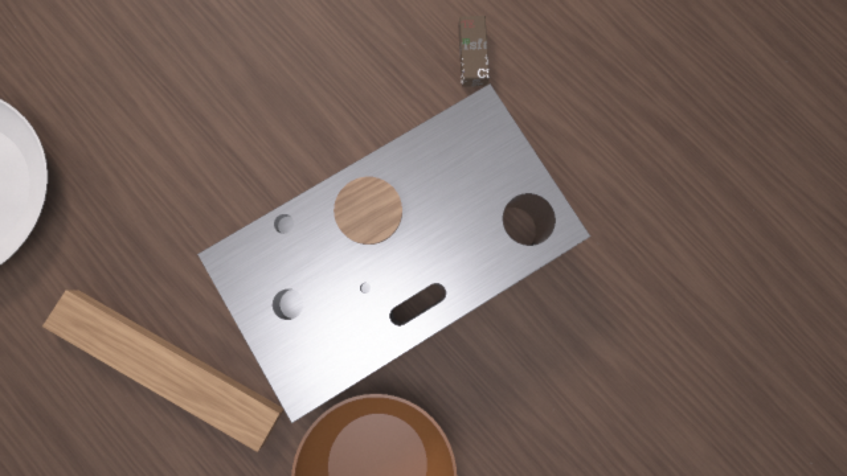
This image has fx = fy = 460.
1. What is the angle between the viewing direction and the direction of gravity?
About 7°.
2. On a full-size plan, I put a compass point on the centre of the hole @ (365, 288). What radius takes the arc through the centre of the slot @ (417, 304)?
About 0.035 meters.
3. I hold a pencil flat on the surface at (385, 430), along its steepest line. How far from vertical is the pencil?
About 90°.
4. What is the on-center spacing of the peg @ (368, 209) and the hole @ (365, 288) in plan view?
About 0.049 meters.
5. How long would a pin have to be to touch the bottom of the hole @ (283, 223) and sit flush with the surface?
About 0.009 meters.
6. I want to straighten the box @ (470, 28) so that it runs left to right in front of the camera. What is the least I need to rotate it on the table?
About 87°.
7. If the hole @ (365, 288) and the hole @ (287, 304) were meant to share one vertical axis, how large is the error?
About 0.049 meters.
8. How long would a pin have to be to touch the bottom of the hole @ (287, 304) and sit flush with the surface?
About 0.017 meters.
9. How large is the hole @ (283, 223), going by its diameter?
About 0.013 meters.
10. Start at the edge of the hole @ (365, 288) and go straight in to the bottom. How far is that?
About 0.009 meters.
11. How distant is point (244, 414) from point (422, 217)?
About 0.182 meters.
